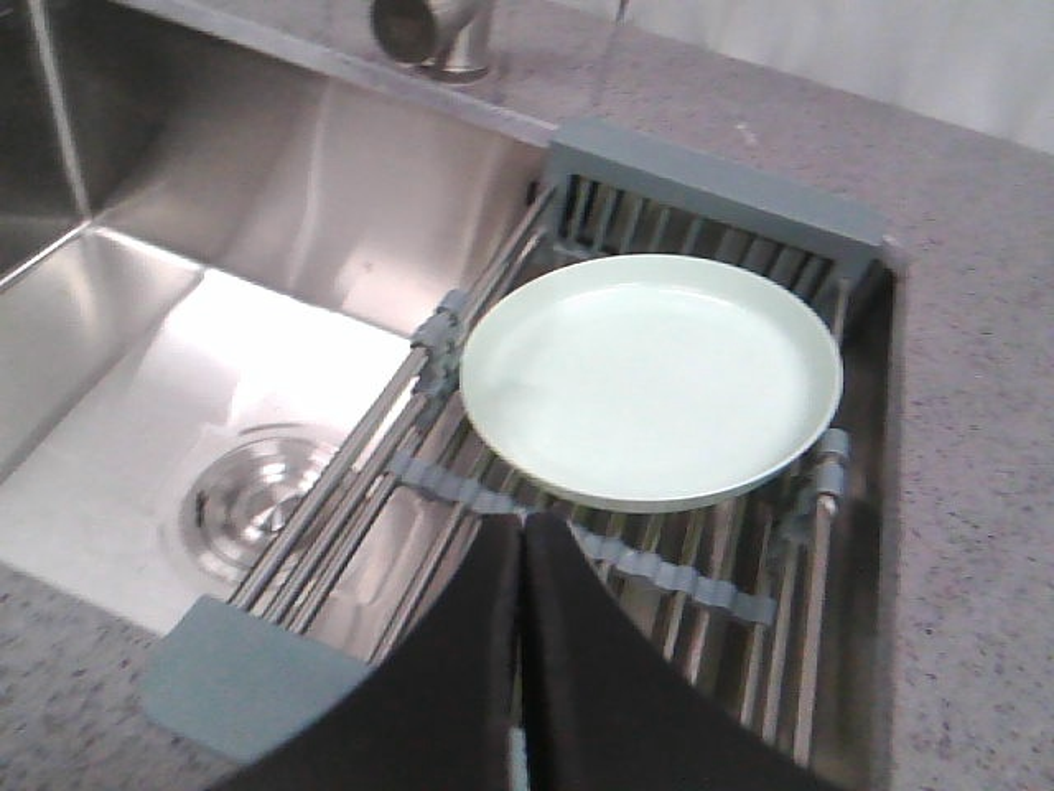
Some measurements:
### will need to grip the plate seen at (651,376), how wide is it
Around 17.6 cm.

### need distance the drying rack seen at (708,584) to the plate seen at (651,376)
Around 10.3 cm.

